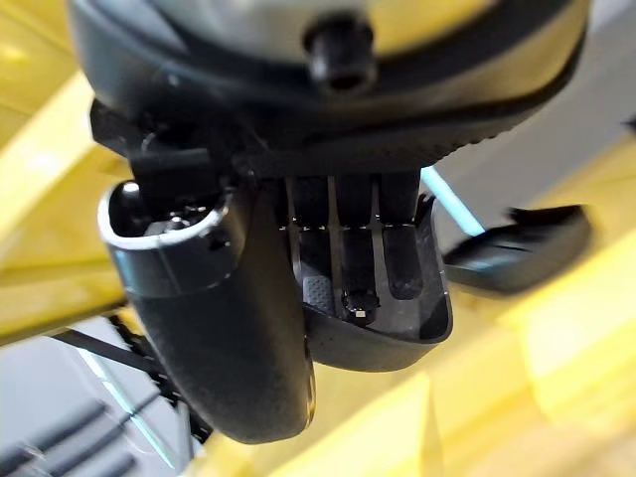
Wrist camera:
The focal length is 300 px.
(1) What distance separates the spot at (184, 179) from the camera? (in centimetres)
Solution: The camera is 5.4 centimetres from the spot at (184, 179).
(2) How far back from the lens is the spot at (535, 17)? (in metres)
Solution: The spot at (535, 17) sits about 0.044 metres away.
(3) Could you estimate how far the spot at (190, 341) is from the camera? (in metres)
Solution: I'd say 0.060 metres.
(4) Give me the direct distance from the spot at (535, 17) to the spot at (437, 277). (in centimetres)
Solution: Straight line: 9.3 centimetres.
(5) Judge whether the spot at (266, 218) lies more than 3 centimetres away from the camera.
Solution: yes
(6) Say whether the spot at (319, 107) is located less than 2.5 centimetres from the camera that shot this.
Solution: no
